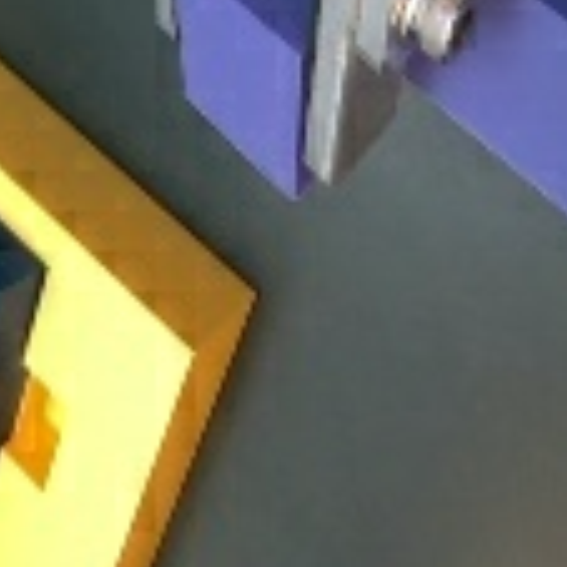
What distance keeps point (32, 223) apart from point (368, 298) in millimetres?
123

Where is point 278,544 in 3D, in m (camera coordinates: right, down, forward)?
(-0.003, 0.080, 0.330)

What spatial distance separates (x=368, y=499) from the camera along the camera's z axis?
1.016 feet

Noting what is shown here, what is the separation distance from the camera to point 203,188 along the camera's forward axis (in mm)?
307

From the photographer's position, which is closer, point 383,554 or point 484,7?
point 484,7

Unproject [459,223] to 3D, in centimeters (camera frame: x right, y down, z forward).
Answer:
(5.9, -1.6, 27.2)

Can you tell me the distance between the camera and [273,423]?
318mm

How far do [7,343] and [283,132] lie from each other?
166 mm

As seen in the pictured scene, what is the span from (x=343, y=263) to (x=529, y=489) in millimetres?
87

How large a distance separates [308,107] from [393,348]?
0.16 meters

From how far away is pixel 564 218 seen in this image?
0.839 ft

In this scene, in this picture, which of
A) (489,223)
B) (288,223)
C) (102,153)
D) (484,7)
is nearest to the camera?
(484,7)

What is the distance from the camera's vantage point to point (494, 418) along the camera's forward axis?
0.28 metres

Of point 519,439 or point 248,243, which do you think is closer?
point 519,439

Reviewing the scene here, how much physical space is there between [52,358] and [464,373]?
14.8 cm

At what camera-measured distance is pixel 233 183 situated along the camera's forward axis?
0.988 ft

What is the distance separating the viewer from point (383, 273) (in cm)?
28.6

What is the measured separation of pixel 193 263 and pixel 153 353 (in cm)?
4.0

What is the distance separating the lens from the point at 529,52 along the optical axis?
145 millimetres

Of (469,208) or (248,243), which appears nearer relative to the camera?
(469,208)

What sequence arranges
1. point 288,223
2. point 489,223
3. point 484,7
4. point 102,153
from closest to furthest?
1. point 484,7
2. point 489,223
3. point 288,223
4. point 102,153

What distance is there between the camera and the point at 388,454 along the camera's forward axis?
0.990 feet

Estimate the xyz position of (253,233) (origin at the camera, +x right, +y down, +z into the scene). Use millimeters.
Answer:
(-12, -15, 303)
